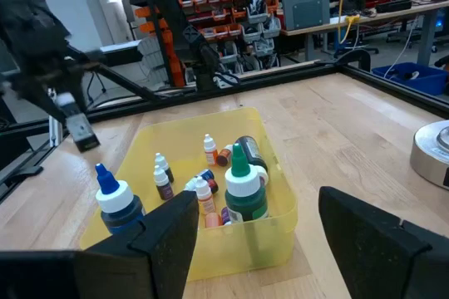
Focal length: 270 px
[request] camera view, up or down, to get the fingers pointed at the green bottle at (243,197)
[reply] down
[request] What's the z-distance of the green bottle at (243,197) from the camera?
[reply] 7.6 inches
